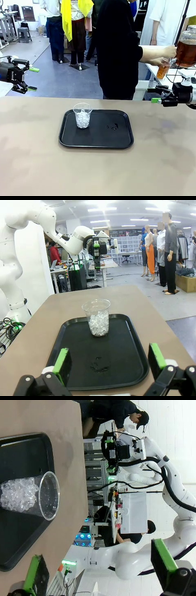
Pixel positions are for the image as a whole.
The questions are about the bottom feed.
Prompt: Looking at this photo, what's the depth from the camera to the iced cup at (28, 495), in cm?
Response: 34.3 cm

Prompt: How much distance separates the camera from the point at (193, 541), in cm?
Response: 79.3 cm

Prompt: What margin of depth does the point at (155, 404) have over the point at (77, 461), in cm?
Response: 262.2 cm

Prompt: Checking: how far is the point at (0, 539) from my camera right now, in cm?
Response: 37.0 cm

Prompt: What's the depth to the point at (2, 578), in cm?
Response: 37.4 cm

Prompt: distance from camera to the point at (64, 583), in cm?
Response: 94.8 cm

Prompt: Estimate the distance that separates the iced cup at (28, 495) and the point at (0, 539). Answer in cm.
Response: 12.2 cm

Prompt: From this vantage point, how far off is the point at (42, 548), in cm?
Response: 56.1 cm

